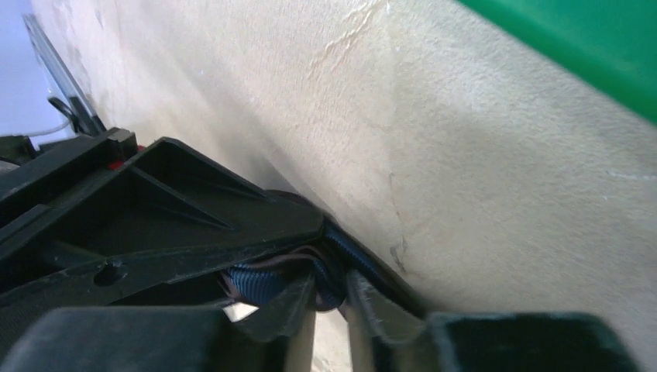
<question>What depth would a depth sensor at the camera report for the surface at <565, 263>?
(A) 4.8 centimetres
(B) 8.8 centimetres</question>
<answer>B</answer>
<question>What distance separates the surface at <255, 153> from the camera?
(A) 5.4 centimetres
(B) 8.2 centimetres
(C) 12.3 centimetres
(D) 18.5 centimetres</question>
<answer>D</answer>
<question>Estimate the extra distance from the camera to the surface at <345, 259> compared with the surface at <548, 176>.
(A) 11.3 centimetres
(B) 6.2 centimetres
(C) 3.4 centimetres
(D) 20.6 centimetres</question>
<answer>B</answer>
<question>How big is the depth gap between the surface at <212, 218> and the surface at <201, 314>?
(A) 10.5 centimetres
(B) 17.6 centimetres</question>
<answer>A</answer>
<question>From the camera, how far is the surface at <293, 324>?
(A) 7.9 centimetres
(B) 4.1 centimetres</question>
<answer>A</answer>
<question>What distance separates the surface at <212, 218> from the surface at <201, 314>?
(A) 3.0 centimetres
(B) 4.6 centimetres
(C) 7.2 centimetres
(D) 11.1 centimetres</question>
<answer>D</answer>
